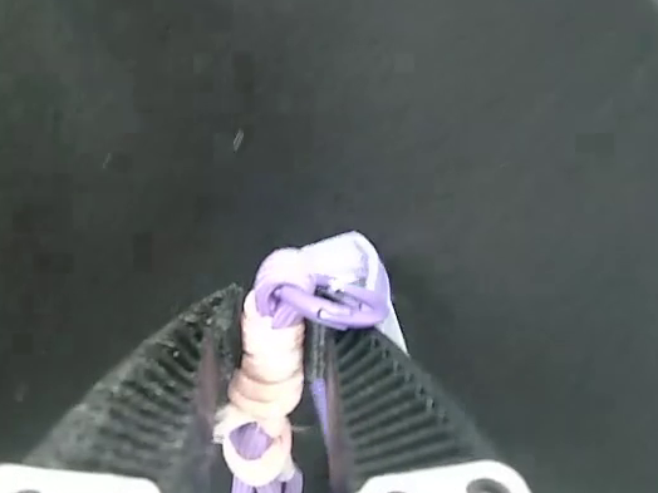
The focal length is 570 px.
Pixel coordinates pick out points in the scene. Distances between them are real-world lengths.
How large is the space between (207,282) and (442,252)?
0.115 meters

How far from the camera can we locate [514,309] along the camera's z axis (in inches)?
11.44

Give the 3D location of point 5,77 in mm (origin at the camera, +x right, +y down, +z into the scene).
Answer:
(-146, -77, 251)

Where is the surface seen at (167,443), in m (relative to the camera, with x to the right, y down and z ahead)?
(-0.024, 0.030, 0.087)

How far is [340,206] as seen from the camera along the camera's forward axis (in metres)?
0.277

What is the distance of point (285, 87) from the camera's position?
27.5cm

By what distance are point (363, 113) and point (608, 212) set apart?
5.43 inches

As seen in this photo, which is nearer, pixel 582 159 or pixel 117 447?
pixel 117 447

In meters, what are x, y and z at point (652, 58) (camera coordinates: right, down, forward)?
(0.174, -0.101, 0.311)

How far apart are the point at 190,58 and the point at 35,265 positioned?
0.388 feet

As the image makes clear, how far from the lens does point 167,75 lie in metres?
0.264

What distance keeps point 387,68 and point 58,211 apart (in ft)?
0.561

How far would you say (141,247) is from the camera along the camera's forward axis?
25.8 cm

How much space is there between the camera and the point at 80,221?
254mm

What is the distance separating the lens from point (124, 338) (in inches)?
10.03

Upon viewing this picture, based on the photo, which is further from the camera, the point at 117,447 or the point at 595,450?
the point at 595,450

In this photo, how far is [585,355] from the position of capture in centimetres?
29.6

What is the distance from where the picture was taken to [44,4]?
0.255 metres

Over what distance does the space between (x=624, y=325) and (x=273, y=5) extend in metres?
0.240

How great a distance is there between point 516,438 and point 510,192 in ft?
0.398

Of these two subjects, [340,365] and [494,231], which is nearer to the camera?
[340,365]
